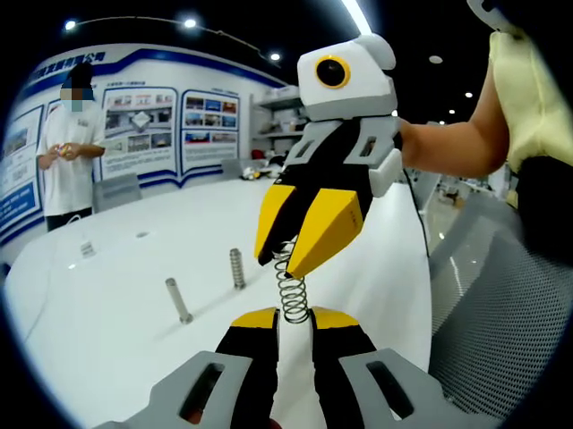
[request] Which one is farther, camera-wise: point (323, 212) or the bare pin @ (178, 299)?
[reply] The bare pin @ (178, 299)
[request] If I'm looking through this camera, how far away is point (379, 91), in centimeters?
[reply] 10.0 cm
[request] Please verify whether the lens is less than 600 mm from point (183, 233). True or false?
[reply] True
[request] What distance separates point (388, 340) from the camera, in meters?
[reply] 0.152 m
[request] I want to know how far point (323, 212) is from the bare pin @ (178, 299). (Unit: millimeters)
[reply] 178 mm
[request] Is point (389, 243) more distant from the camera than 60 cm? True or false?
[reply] False
